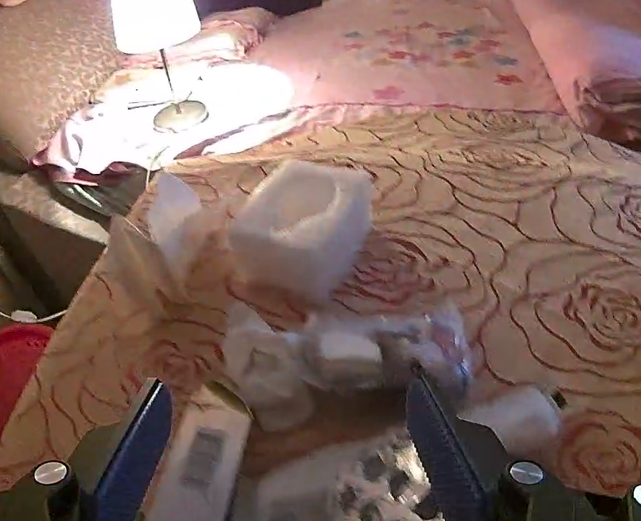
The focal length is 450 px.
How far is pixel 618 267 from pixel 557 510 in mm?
246

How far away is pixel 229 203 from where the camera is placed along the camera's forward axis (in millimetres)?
341

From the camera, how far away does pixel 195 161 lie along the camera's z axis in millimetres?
394

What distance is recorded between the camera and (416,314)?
0.812 feet

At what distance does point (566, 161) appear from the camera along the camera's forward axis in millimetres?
340

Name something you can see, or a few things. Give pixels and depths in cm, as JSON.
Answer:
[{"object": "lit lamp", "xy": [153, 10], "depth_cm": 66.1}, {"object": "white box", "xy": [193, 496], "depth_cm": 15.8}]

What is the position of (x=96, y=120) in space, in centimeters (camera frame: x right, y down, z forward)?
(-50.6, -32.6, 89.8)

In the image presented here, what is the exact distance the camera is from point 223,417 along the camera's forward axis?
183 millimetres

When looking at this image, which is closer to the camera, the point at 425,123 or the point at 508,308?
the point at 508,308

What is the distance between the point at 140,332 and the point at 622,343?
0.29 metres

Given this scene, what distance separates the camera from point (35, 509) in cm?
5.8

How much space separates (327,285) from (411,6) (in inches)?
50.95

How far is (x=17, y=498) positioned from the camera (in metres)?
0.06

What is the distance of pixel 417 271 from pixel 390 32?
0.98m

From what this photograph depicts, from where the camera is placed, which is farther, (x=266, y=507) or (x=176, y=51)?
(x=176, y=51)

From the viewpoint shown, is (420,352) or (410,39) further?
(410,39)

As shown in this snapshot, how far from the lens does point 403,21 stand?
43.25 inches

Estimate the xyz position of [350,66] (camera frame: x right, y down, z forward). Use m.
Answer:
(0.069, -0.415, 0.893)
